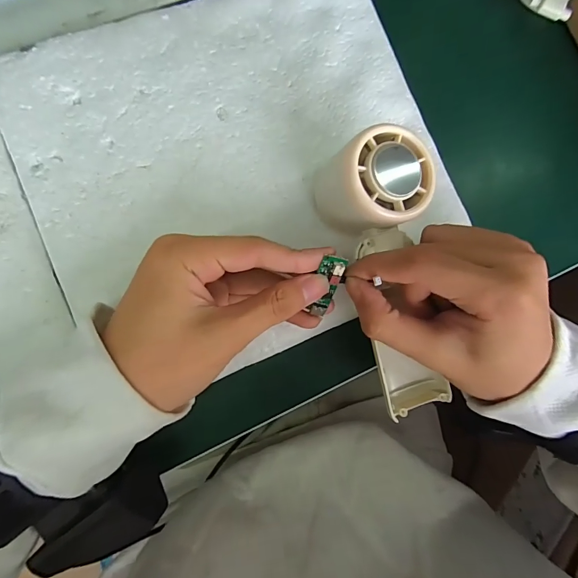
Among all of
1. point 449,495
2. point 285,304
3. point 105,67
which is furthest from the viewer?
point 449,495

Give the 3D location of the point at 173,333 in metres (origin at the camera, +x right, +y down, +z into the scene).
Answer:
(-0.053, 0.019, 0.177)

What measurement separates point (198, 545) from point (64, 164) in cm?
25.5

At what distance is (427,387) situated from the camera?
0.798ft

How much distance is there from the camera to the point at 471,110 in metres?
0.364

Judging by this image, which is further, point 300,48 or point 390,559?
point 390,559

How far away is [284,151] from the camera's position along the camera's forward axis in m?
0.249

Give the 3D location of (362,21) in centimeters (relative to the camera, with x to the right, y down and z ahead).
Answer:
(5.4, -19.7, 25.4)

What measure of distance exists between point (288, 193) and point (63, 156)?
0.148 m

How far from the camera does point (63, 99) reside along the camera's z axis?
0.237 meters

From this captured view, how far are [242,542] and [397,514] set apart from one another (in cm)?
12.4

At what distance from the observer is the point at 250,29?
0.251 m

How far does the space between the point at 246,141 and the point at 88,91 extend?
110 mm

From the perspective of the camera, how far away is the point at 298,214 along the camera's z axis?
0.826ft

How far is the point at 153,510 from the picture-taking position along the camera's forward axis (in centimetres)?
21.2

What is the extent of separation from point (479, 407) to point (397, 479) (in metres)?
0.126

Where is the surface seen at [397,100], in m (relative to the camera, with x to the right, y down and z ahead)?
(0.079, -0.138, 0.259)

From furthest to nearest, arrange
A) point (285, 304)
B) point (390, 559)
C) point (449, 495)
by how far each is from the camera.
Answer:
point (449, 495) → point (390, 559) → point (285, 304)

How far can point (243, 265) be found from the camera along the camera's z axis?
0.194 metres

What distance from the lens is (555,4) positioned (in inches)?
10.10

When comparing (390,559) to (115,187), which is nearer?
(115,187)

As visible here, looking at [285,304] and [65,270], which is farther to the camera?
[65,270]

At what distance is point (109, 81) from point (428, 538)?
1.303ft
